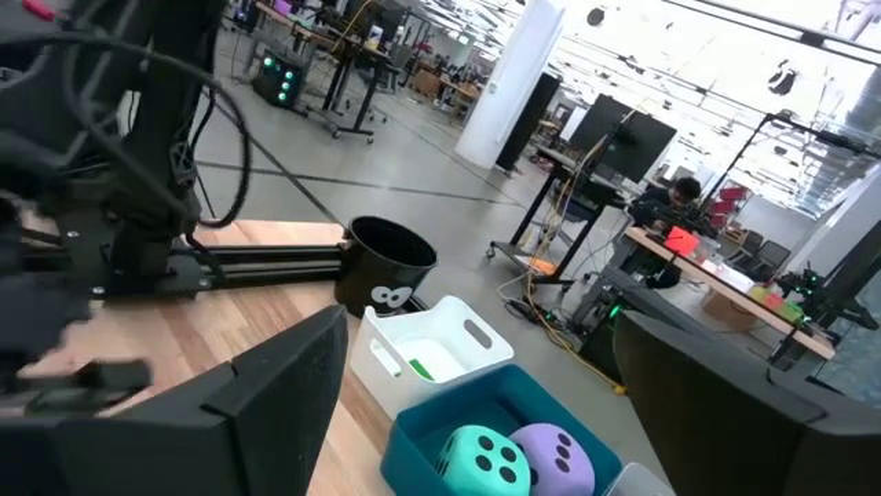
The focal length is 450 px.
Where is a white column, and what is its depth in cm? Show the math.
Location: (505, 76)
Edges: (495, 70), (533, 89)
Span in pixels = √((533 - 495)² + (89 - 70)²) = 42 px
Real span ≈ 52.7 cm
Distance from the camera = focal length · real span / span in pixels = 450 · 52.7 / 42 = 564.6 cm
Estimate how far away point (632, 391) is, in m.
0.097
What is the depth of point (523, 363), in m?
2.605
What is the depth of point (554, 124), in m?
6.254
